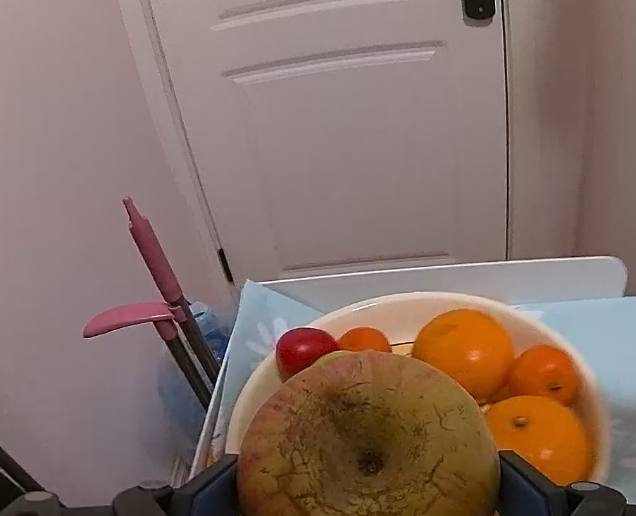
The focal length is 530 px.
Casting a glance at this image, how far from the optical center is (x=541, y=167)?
3.969 ft

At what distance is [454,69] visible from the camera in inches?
43.60

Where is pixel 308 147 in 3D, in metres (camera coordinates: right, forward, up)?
(-0.027, 1.256, 0.268)

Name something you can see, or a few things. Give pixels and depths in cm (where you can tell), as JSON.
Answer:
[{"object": "red tomato", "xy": [306, 350]}, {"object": "bowl", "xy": [597, 411], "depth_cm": 23.5}, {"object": "apple", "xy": [369, 474], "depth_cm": 11.8}]

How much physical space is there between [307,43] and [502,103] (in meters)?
0.461

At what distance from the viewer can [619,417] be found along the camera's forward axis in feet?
0.871

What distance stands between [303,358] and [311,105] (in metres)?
0.992

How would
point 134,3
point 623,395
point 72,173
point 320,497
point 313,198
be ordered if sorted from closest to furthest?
1. point 320,497
2. point 623,395
3. point 72,173
4. point 134,3
5. point 313,198

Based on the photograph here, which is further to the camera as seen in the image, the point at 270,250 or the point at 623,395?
the point at 270,250

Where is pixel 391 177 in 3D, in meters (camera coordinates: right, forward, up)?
(0.178, 1.278, 0.200)

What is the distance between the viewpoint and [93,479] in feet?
2.729

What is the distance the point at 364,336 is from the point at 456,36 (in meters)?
0.965

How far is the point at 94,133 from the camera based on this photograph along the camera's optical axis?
98.0 cm

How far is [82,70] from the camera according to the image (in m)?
0.942

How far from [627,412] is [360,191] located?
1.076m

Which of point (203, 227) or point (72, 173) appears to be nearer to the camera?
point (72, 173)

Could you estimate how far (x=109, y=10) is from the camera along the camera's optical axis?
1.029 m

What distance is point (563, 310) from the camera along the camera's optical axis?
348 mm
